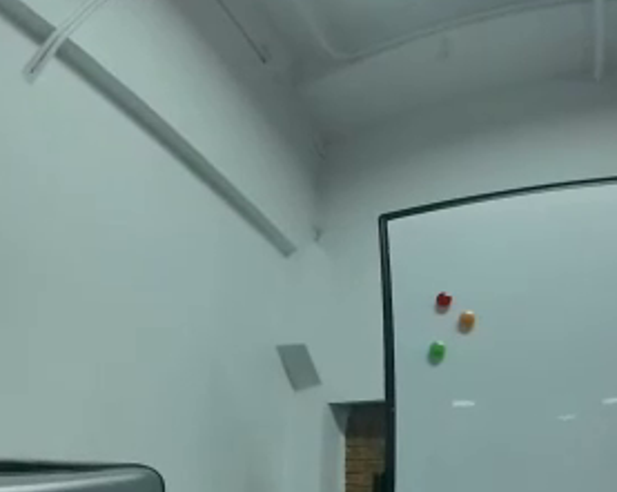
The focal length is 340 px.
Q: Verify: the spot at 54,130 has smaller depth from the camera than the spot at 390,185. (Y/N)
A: Y.
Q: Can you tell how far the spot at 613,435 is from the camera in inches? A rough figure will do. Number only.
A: 14
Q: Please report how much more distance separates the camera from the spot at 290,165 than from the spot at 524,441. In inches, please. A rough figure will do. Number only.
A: 56
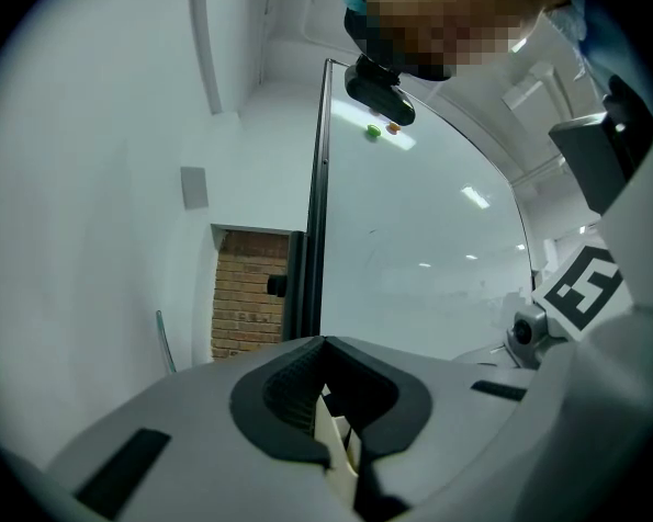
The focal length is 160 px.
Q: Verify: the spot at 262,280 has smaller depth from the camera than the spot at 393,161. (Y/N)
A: N.
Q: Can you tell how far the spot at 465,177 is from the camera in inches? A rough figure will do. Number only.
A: 14
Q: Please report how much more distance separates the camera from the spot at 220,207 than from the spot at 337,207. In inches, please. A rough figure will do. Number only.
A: 25
